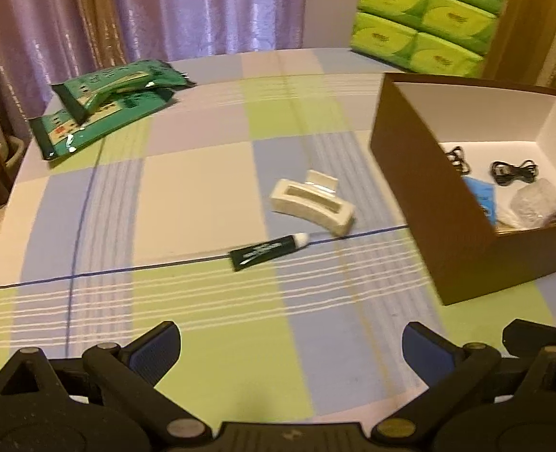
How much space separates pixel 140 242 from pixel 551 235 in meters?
0.410

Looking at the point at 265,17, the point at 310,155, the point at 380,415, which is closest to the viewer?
the point at 380,415

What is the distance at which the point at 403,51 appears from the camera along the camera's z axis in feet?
1.946

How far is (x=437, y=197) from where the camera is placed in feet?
1.041

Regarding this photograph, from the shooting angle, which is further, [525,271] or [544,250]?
[525,271]

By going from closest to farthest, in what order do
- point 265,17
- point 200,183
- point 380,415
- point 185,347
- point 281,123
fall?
1. point 380,415
2. point 185,347
3. point 200,183
4. point 281,123
5. point 265,17

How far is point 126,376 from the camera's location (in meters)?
0.076

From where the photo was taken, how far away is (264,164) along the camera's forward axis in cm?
44.7

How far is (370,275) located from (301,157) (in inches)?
7.25

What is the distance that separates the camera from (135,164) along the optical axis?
0.446 meters

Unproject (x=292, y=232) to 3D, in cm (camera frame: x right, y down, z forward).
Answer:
(1.6, 0.7, 38.4)

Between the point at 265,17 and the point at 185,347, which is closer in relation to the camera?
the point at 185,347

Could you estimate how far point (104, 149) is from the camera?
46.4 centimetres

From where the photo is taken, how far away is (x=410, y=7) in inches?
21.12

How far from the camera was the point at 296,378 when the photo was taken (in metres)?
0.287

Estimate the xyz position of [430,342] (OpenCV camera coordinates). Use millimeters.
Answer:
(51, 39, 109)

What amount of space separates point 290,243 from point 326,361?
12.5 centimetres

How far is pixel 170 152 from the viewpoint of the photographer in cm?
46.0

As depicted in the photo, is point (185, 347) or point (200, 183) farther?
point (200, 183)

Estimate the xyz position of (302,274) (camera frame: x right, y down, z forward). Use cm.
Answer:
(2.4, 4.8, 35.4)

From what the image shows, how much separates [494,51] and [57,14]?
4.920 ft

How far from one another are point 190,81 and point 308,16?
38.81 inches
